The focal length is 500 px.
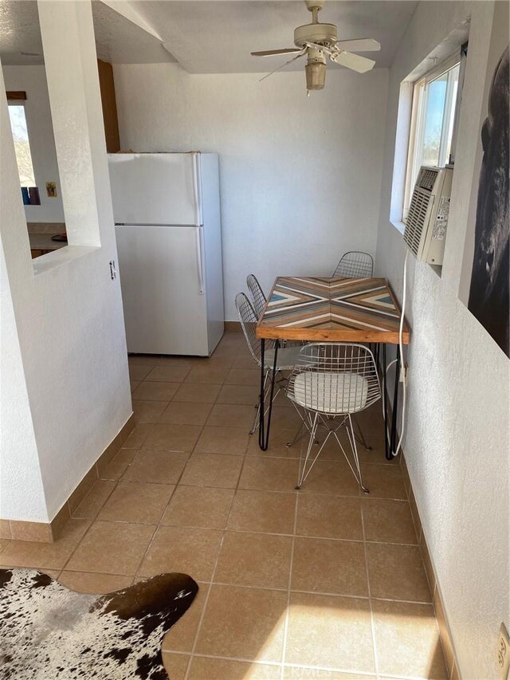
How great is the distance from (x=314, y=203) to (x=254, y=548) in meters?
3.27

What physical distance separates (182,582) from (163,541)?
0.26m

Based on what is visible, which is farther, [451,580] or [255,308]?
[255,308]

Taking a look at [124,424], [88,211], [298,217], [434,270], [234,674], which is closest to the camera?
[234,674]

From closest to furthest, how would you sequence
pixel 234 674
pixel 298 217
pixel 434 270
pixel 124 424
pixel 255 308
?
pixel 234 674
pixel 434 270
pixel 124 424
pixel 255 308
pixel 298 217

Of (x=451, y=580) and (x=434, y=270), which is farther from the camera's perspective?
(x=434, y=270)

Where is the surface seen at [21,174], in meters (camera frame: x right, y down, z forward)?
(-2.16, -1.53, 4.59)

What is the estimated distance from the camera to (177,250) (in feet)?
13.2

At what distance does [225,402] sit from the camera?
3.52 metres

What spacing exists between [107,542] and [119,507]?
244 mm

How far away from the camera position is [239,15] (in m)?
2.68

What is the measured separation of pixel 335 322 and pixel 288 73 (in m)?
2.68

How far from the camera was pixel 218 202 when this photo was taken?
177 inches

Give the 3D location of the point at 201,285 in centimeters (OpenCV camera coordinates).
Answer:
(-44, -45, 409)

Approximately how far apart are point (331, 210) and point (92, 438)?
3031 mm

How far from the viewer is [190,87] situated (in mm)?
4324

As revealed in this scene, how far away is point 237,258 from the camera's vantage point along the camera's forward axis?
480 cm

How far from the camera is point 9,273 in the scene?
6.14ft

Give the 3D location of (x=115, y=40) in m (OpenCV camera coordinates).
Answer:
(-0.95, -2.04, 3.38)

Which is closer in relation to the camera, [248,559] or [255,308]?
[248,559]

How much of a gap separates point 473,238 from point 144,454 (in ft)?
7.07

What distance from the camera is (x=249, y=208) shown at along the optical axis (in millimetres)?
4629

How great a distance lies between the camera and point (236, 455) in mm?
2871
